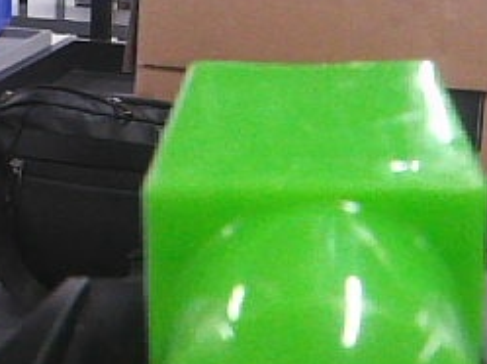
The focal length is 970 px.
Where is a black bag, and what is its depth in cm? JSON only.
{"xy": [47, 175], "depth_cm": 80.5}
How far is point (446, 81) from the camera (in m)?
0.954
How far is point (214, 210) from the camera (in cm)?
8.5
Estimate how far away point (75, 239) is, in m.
0.804
